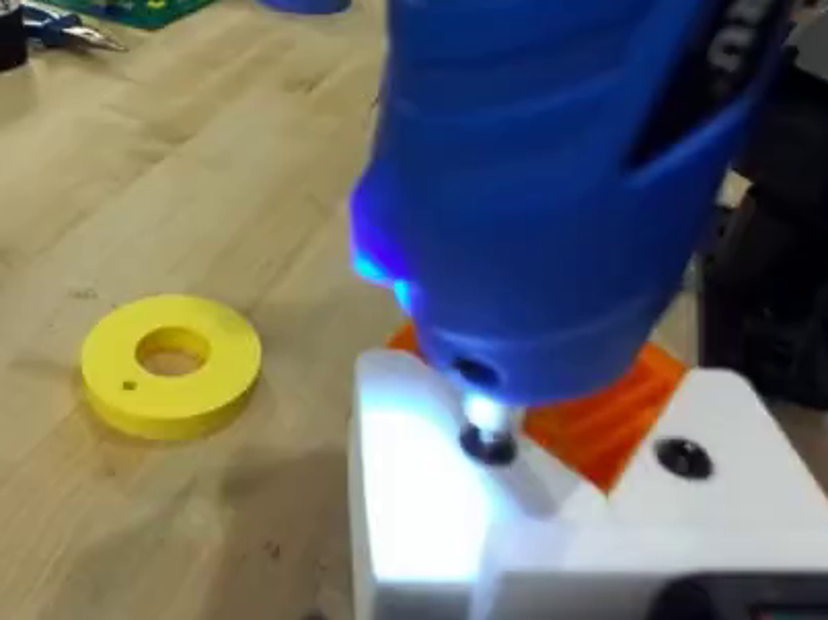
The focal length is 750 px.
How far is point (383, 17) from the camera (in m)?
0.877
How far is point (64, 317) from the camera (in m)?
0.409
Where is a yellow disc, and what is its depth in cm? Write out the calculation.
Position in the image: (167, 407)
Edge pixels: (83, 367), (257, 367)
Apparent span = 257 - 83 = 174 px
True span ≈ 8.4 cm
Distance from the camera = focal length · true span / apparent span = 750 · 8.4 / 174 = 36.2 cm
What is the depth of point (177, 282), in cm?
44.4
